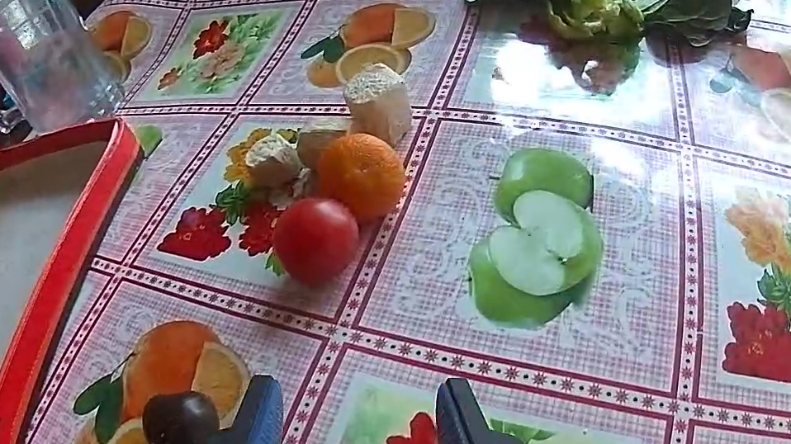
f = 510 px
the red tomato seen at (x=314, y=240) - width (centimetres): 3.2
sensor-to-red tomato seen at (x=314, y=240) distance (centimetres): 18.3
